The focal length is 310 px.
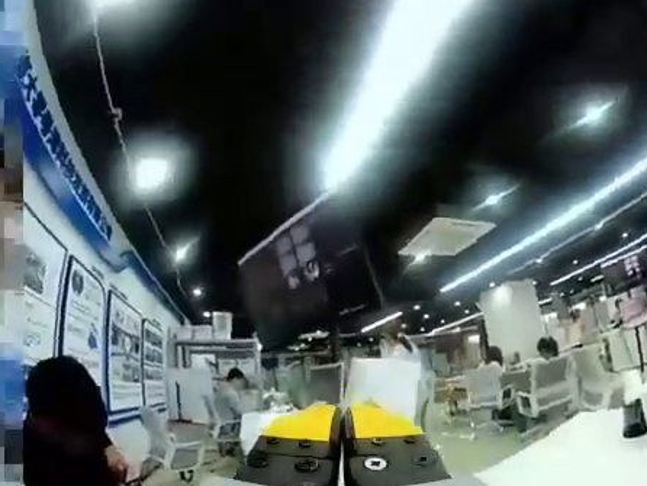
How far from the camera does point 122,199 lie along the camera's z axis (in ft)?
8.085

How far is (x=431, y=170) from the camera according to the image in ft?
8.783

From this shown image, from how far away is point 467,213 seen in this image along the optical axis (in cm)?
297.2

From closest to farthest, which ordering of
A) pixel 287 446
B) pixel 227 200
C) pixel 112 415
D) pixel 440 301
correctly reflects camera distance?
pixel 287 446 < pixel 112 415 < pixel 227 200 < pixel 440 301

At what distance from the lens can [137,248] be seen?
3.032 meters

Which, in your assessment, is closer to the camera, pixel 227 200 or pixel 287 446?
pixel 287 446

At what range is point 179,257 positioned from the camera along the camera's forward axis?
12.023ft

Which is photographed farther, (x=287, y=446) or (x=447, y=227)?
(x=447, y=227)

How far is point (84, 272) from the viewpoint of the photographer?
1.773 meters

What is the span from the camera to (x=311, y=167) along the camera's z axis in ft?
8.452

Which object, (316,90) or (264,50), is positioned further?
(316,90)

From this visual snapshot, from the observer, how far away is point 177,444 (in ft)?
6.435

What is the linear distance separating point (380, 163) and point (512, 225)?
7.187 ft

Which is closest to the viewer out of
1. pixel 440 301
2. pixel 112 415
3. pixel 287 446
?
pixel 287 446

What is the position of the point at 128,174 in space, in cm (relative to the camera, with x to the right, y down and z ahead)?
(-178.3, -65.6, 234.8)

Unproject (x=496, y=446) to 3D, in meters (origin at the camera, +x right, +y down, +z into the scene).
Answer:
(1.717, 1.998, 2.187)

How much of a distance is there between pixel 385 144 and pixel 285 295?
6.034 feet

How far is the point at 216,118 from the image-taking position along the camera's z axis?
2.061 metres

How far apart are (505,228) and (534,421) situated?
243.2 centimetres

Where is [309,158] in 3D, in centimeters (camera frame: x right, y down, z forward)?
(-11.9, -70.5, 249.8)

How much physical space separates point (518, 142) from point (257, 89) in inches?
90.35

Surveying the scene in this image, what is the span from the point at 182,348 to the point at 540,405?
4861mm

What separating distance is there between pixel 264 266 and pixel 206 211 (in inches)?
86.46
